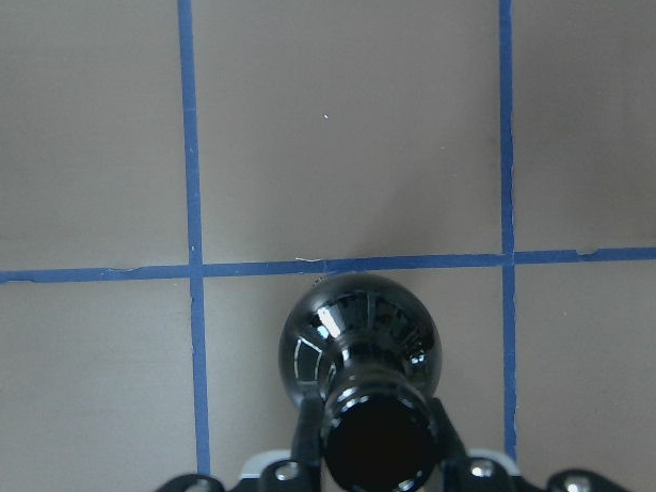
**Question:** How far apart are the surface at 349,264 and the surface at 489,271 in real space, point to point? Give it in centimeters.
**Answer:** 10.9

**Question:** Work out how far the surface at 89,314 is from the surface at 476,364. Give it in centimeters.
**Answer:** 30.1

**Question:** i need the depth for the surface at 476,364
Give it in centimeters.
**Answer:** 38.5

